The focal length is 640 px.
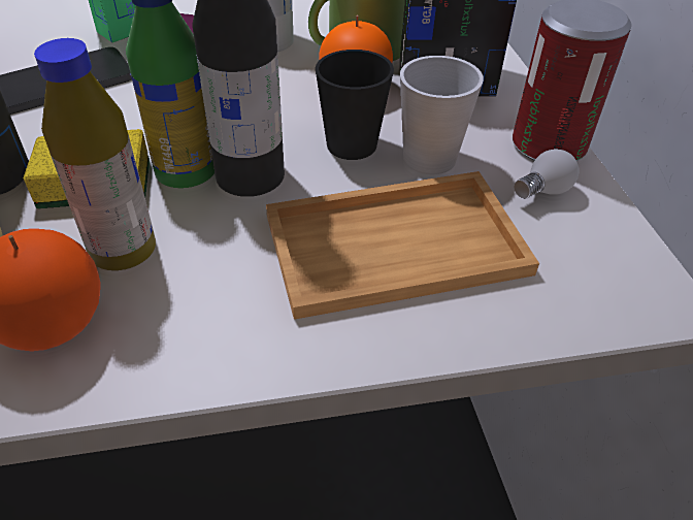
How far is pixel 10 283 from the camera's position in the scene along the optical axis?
0.372 m

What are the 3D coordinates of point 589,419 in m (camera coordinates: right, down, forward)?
(0.320, 0.210, 0.870)

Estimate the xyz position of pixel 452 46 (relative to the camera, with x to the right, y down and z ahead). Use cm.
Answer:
(9.9, -20.1, 61.4)

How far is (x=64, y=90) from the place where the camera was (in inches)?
14.93

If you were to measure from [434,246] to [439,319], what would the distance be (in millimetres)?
69

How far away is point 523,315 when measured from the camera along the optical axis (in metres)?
0.454

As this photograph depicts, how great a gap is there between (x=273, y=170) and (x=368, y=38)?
0.560ft

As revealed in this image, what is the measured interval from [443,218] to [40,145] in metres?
0.339

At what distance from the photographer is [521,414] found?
1094 mm

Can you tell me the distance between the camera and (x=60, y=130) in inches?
15.33

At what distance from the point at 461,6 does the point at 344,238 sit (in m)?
0.251

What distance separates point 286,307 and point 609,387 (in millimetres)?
525

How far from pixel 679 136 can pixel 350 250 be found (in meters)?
0.361

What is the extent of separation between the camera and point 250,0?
432 mm

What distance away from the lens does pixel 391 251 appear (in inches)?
19.33

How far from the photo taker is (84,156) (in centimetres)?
40.0

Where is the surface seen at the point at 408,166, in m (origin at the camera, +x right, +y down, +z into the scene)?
(0.054, -0.082, 0.569)

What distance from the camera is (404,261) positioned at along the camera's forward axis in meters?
0.484
